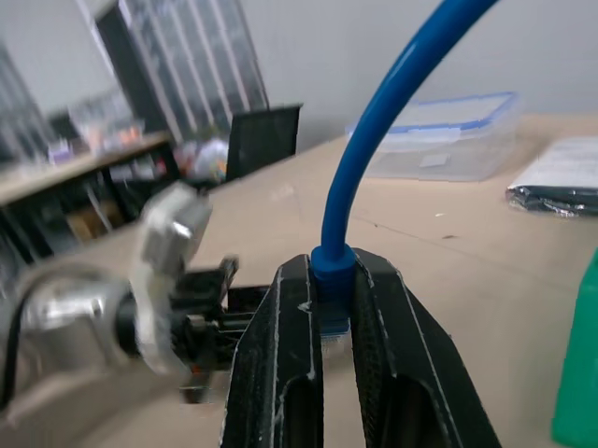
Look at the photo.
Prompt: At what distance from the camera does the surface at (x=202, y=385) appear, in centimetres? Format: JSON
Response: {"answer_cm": 22.7}

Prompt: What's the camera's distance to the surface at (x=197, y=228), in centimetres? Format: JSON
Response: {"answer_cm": 19.9}

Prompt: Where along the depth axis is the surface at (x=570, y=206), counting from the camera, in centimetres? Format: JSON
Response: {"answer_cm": 29.2}

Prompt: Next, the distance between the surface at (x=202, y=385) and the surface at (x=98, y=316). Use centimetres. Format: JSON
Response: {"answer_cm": 7.4}

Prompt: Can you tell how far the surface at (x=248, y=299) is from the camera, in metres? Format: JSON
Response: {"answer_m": 0.234}

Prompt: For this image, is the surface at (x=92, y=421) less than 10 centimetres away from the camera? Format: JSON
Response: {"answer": false}

